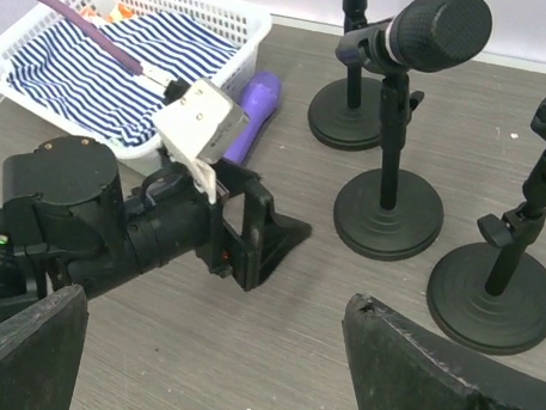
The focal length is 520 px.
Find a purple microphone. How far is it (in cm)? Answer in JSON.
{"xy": [262, 91], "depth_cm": 63.3}
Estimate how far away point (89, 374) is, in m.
0.54
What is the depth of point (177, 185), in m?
0.38
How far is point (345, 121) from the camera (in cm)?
61.7
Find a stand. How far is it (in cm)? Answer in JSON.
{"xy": [491, 288], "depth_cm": 46.3}
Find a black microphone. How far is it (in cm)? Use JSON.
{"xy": [435, 36], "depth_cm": 28.3}
